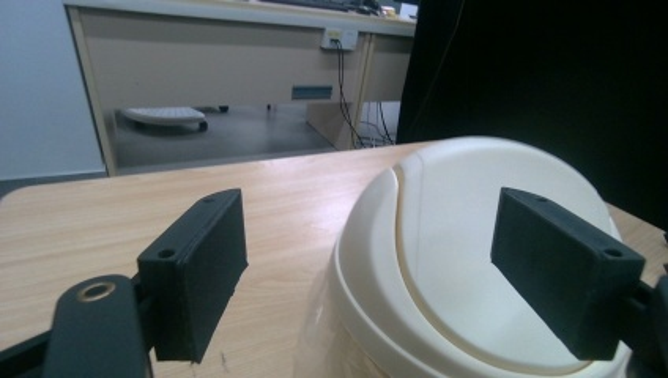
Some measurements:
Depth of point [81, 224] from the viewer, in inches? approx. 13.9 inches
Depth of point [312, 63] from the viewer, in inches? approx. 61.5 inches
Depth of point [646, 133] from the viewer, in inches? approx. 40.8 inches
